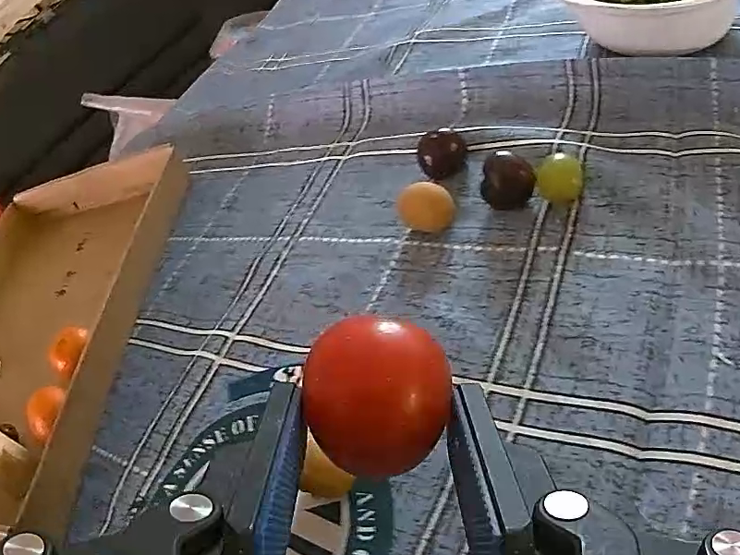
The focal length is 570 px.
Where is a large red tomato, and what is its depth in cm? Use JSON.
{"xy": [375, 378], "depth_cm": 10.7}
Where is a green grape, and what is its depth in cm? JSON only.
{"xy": [560, 174], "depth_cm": 25.5}
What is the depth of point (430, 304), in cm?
25.6
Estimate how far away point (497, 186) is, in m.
0.266
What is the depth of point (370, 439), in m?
0.106
